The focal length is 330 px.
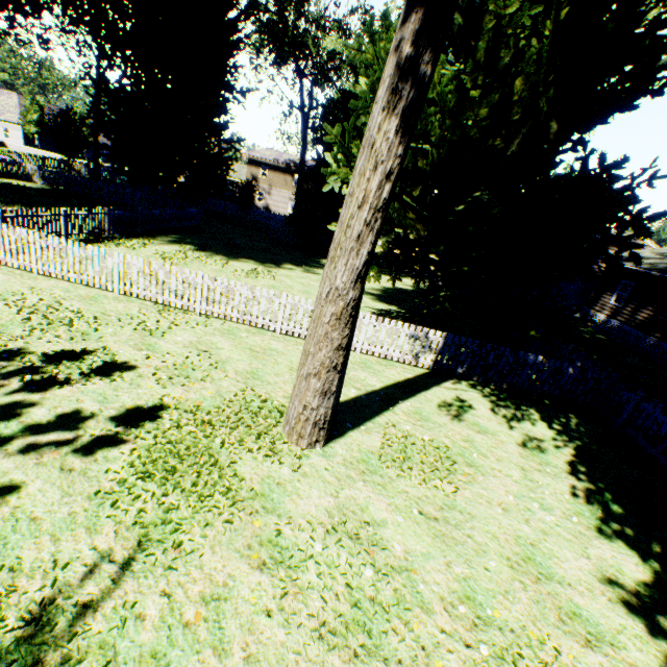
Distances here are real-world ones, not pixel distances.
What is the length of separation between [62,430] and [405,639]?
5444 millimetres

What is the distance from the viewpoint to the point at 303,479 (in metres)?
5.27

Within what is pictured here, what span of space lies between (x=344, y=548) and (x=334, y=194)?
22.6 m

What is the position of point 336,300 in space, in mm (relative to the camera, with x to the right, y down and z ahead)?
(39, -493, 5012)

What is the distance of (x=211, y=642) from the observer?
3.20m

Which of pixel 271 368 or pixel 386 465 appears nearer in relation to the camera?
pixel 386 465

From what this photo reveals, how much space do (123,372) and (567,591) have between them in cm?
820

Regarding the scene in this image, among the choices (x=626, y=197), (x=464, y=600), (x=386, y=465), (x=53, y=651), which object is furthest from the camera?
(x=626, y=197)

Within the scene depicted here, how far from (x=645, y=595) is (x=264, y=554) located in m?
5.47

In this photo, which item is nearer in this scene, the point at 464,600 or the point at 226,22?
the point at 464,600

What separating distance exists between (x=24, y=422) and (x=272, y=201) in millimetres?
50258

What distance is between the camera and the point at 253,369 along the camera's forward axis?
7984mm

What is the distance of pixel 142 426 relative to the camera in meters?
5.52

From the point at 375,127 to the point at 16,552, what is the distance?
6340mm

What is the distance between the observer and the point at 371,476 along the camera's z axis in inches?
223

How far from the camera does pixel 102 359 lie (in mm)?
6984

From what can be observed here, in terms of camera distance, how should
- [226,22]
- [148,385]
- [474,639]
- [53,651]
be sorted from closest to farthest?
[53,651]
[474,639]
[148,385]
[226,22]

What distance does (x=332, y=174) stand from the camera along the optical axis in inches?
444

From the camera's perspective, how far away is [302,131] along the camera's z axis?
125ft

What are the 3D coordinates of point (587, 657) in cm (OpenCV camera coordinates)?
(292, 373, 384)

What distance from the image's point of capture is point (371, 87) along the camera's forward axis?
29.4 feet

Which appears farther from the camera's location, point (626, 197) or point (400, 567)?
point (626, 197)

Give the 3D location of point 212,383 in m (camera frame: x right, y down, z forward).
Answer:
(-2.58, 1.05, 7.09)
